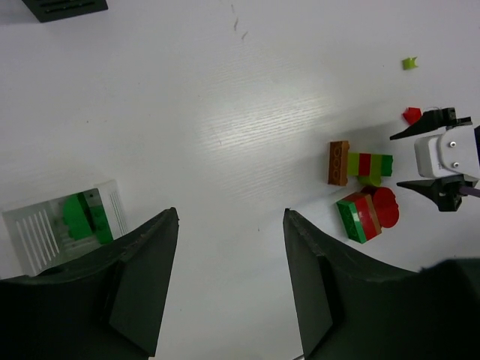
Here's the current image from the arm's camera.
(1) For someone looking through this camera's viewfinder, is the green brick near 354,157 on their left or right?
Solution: right
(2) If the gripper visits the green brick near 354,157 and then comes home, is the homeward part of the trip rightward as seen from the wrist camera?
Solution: no
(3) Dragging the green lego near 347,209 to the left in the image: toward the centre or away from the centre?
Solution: toward the centre
